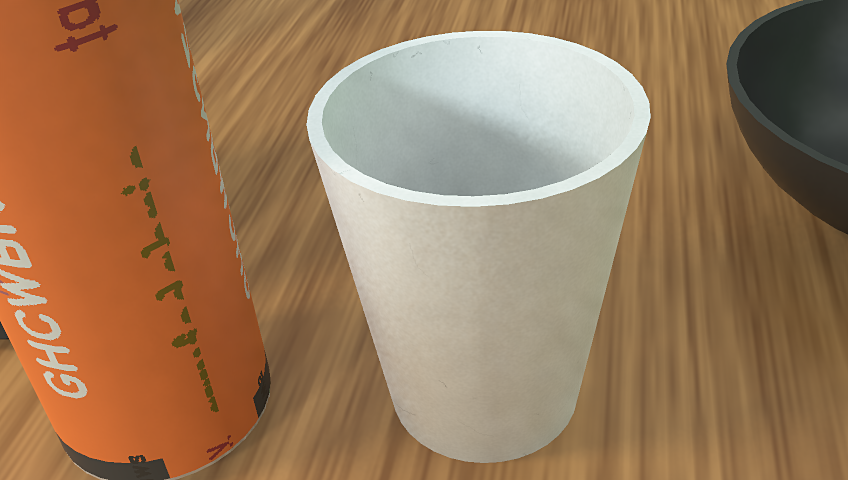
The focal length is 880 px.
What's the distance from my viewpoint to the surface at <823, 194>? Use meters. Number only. 0.232
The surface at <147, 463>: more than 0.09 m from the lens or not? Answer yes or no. Yes.
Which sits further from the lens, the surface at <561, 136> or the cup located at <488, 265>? surface at <561, 136>
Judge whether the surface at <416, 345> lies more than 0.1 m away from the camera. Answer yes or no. Yes.
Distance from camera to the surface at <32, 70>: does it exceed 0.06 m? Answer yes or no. Yes.
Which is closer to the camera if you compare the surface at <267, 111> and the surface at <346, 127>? surface at <346, 127>
